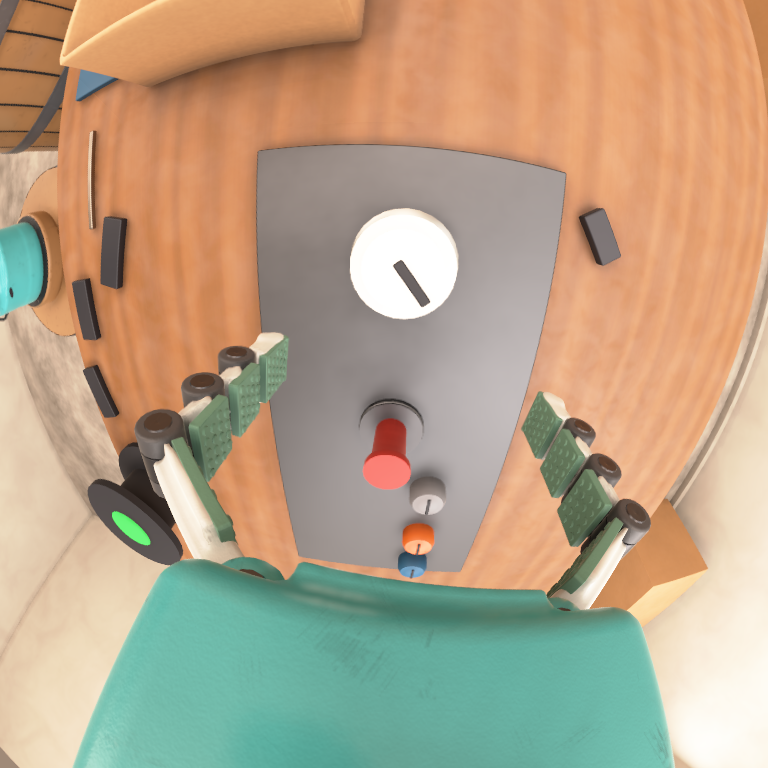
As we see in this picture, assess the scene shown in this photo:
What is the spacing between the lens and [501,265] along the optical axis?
10.36 inches

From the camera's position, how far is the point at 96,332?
1.078 feet

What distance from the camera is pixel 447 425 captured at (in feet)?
1.13

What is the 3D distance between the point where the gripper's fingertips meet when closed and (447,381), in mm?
177

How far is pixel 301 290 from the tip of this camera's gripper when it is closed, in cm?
18.5

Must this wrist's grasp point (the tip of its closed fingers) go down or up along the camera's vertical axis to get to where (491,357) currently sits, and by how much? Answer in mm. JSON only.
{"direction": "up", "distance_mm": 25}

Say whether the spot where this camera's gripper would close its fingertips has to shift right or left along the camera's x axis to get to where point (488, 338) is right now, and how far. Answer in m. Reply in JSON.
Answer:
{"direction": "right", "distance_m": 0.083}

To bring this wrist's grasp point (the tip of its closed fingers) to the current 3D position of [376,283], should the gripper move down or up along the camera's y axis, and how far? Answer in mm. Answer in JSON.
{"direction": "up", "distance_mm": 69}

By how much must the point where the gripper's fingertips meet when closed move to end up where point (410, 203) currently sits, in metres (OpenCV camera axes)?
(0.009, -0.148, 0.097)

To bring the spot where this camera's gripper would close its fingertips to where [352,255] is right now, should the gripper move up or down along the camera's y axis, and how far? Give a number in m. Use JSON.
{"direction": "up", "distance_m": 0.091}

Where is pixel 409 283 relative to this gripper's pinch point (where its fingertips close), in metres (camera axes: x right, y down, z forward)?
(0.004, -0.067, 0.066)

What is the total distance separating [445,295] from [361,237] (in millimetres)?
72

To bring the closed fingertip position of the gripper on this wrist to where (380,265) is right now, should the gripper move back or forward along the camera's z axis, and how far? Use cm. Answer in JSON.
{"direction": "forward", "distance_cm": 6.5}

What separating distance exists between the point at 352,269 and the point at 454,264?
72 millimetres

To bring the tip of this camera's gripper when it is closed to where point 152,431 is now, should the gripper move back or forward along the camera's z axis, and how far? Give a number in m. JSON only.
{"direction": "back", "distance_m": 0.077}

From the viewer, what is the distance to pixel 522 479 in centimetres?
38.9

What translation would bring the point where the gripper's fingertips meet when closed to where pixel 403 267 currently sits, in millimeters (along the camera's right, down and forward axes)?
(0, -77, 61)

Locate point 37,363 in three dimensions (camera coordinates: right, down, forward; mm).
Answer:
(-2464, -146, 1449)

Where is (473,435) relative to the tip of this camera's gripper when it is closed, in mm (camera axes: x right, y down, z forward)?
(83, 55, 198)

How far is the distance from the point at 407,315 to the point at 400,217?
0.233ft
